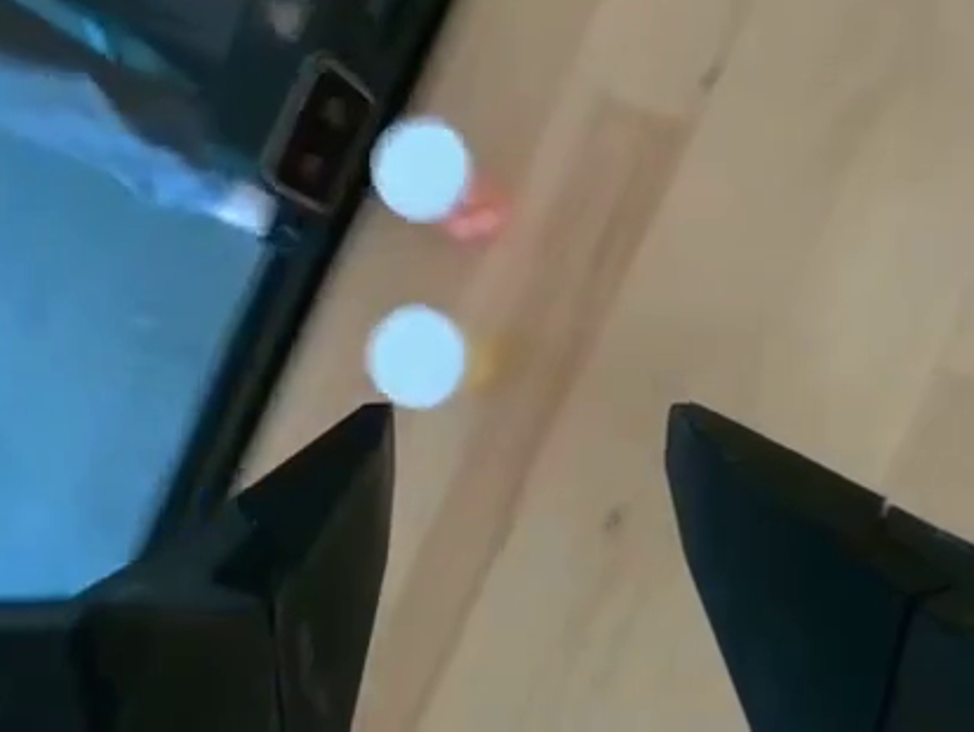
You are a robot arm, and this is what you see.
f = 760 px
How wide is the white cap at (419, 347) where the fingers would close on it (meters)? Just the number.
0.027
